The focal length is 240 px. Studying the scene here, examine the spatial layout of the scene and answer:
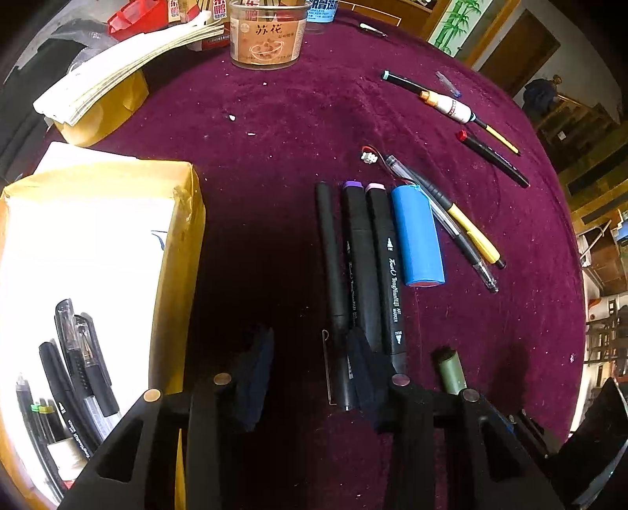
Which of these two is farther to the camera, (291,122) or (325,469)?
(291,122)

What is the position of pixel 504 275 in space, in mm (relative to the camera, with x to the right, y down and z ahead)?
(186, 6, 176)

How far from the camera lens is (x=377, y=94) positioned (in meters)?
0.207

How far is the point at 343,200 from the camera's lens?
151 mm

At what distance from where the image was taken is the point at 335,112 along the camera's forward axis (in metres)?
0.185

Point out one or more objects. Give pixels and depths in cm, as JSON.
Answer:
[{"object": "markers", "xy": [371, 271], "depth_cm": 13.5}]

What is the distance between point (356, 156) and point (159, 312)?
17.1cm

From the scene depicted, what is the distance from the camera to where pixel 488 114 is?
27.8 centimetres

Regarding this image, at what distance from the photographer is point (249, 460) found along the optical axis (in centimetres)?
10.6

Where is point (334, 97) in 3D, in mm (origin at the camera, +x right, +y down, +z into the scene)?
(24, -170, 192)

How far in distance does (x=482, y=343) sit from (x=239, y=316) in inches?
7.24

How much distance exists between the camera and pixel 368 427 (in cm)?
12.3

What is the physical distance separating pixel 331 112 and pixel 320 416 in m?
0.235

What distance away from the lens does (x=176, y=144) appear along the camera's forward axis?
0.490 feet

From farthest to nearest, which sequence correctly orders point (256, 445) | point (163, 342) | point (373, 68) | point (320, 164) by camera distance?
point (373, 68) > point (320, 164) > point (256, 445) > point (163, 342)

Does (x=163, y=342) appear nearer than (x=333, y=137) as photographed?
Yes

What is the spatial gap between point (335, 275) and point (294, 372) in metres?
0.060

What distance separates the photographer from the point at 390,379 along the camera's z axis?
76 mm
